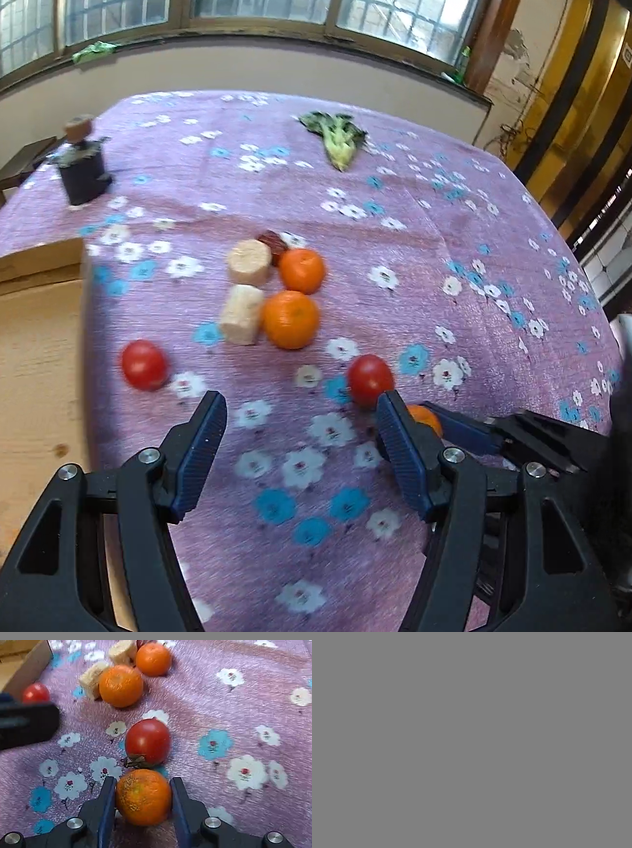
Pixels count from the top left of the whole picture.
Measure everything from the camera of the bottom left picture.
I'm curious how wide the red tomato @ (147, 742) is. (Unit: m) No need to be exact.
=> Approximately 0.03m.
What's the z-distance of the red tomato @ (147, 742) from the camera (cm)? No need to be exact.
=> 13cm or so.
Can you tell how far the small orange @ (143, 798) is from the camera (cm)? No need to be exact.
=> The camera is 10cm from the small orange @ (143, 798).
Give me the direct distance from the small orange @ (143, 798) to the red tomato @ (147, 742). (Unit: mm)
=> That's roughly 37mm.
